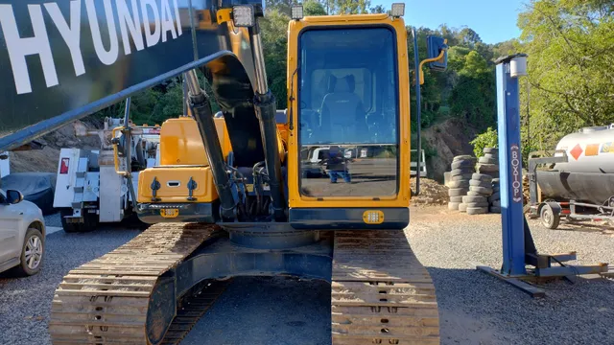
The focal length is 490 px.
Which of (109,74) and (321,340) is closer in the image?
(109,74)

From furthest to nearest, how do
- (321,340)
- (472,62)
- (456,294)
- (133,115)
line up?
(472,62), (133,115), (456,294), (321,340)

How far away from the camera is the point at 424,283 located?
3516 mm

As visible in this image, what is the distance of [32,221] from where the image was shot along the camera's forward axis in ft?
23.2

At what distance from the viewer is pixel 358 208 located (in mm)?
4223

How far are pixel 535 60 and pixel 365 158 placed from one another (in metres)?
15.5

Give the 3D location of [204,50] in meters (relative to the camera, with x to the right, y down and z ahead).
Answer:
(-0.60, -0.71, 2.85)

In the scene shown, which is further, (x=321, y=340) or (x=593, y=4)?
(x=593, y=4)

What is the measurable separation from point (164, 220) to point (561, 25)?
55.5 feet

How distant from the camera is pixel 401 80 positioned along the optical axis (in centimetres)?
427

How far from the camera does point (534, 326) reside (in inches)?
187

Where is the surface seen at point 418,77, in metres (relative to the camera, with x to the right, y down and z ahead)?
(0.96, -0.82, 4.20)

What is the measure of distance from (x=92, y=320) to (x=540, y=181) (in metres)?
10.9

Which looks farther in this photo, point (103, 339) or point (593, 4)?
point (593, 4)

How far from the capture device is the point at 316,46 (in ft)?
14.4

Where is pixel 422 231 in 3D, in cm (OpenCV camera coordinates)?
(255, 130, 1077)

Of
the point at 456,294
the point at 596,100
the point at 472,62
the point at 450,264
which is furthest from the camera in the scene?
the point at 472,62

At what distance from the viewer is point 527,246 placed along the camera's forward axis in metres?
6.19

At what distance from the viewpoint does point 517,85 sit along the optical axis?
5.95m

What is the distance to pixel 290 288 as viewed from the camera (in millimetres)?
6098

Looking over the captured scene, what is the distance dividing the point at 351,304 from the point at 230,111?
2.20 metres

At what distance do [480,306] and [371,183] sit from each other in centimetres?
217

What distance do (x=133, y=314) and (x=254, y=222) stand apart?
4.83 ft
